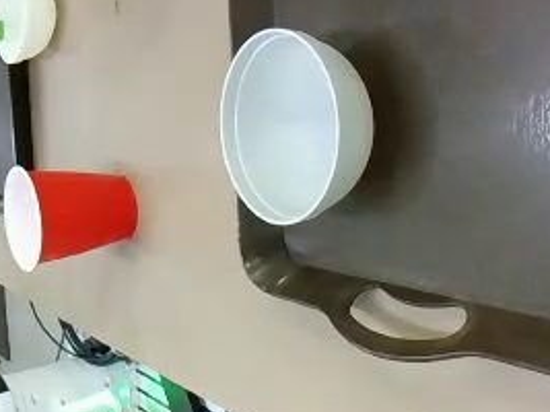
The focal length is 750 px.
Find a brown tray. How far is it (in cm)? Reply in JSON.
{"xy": [478, 15], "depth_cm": 34.9}
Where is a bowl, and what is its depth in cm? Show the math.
Location: (295, 108)
Endpoints: (296, 31), (296, 223)
Apparent size = 223 - 31 = 192 px
True size ~ 11.0 cm
Depth = focal length * true size / apparent size = 750 * 11.0 / 192 = 43.0 cm
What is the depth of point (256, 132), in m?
0.473
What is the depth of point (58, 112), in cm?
85.8
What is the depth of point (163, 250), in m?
0.681
